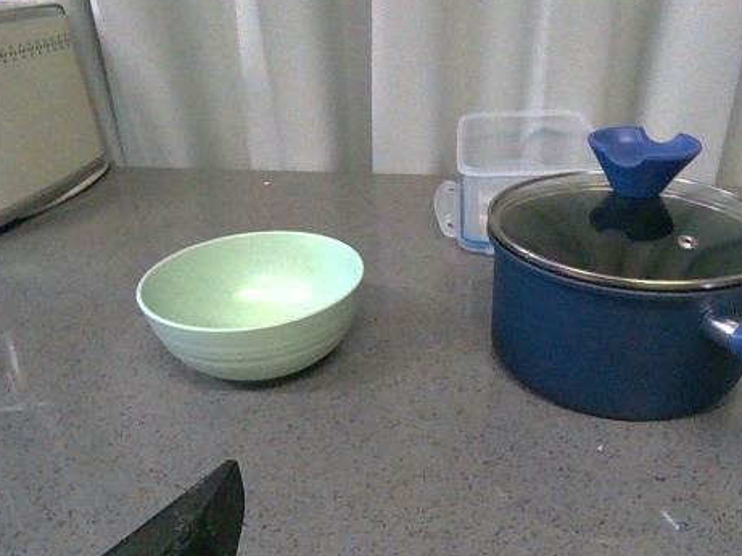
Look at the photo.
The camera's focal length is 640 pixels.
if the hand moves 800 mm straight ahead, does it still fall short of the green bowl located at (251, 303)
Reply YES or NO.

NO

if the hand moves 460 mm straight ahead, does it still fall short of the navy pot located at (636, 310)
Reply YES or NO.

NO

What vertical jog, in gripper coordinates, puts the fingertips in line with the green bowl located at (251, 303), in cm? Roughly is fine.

14 down

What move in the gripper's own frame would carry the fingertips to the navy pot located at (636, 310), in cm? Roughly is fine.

9 to the right, 8 down, 21 forward

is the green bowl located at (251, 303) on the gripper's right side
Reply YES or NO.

NO

